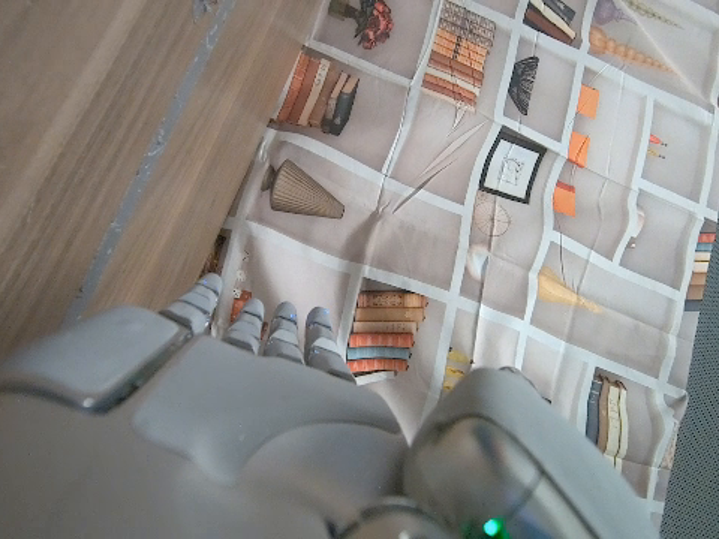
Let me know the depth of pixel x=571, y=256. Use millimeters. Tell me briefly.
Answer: The range from the camera to pixel x=571, y=256 is 636 millimeters.
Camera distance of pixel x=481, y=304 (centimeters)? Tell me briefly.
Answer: The distance from the camera to pixel x=481, y=304 is 55.9 centimeters.
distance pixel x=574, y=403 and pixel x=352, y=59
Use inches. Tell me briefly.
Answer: A string stretched from pixel x=574, y=403 to pixel x=352, y=59 would measure 26.4 inches.
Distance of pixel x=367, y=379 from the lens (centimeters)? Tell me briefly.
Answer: From the lens, pixel x=367, y=379 is about 53.1 centimeters away.
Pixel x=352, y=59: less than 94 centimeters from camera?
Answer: Yes.
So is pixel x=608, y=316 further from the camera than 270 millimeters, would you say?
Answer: Yes.
